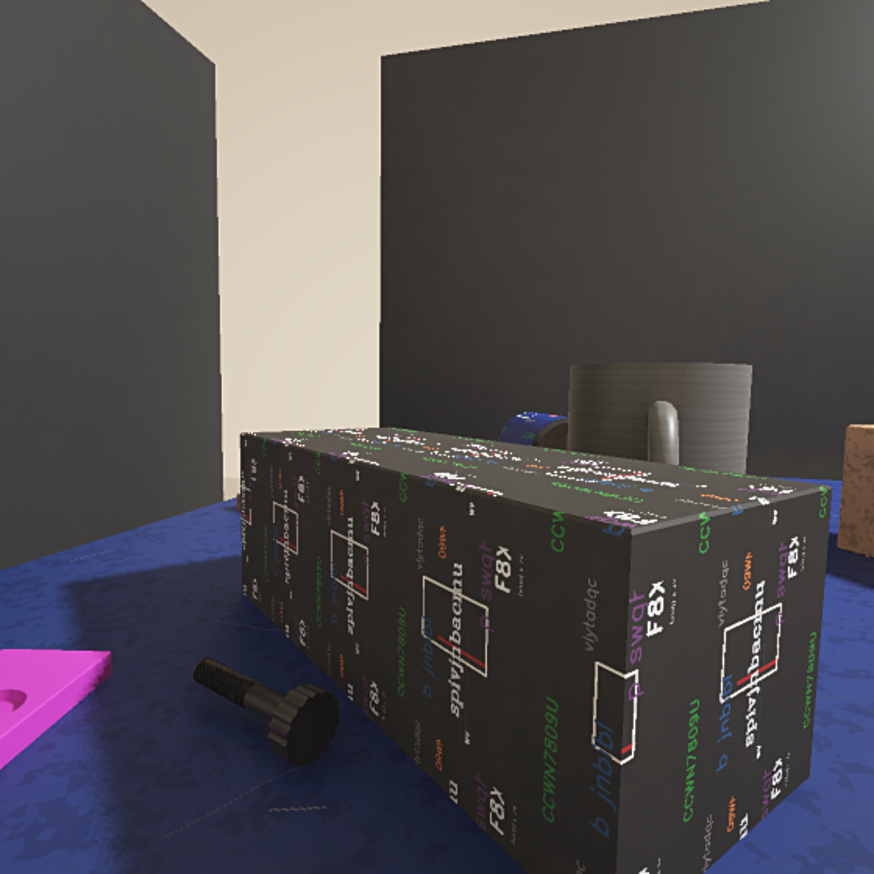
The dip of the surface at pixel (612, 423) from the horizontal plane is 90°.
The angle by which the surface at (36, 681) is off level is 0°.
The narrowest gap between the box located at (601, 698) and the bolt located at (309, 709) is 1.3 centimetres.
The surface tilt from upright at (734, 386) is 0°.
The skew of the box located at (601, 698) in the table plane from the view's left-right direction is 54°.
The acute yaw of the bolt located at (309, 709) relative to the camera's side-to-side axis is 36°.
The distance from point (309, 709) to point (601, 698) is 8.5 centimetres.
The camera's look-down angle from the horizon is 5°.
